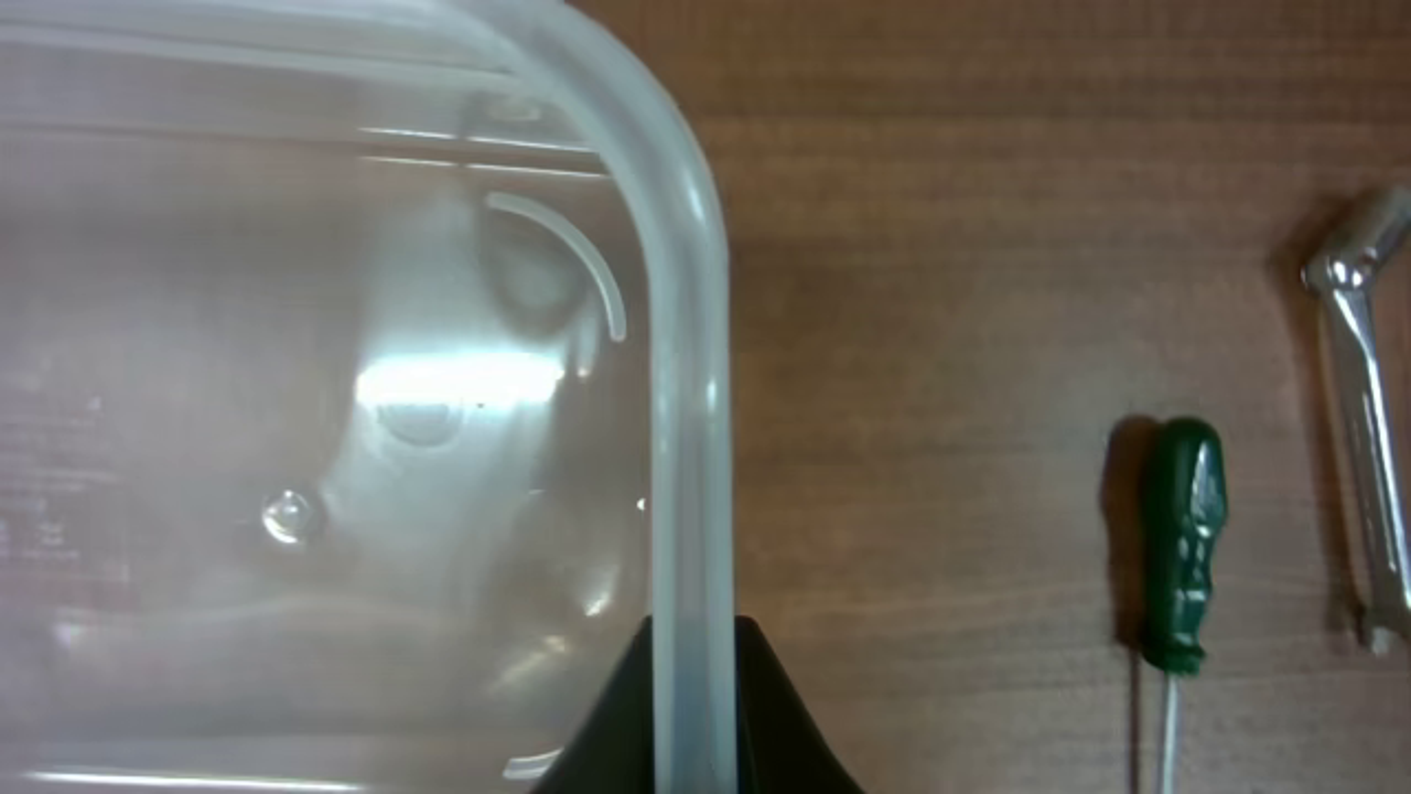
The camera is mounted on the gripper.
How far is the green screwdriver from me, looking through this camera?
The green screwdriver sits about 20.0 cm away.
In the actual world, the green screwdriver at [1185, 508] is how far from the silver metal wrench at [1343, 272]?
roughly 8.7 cm
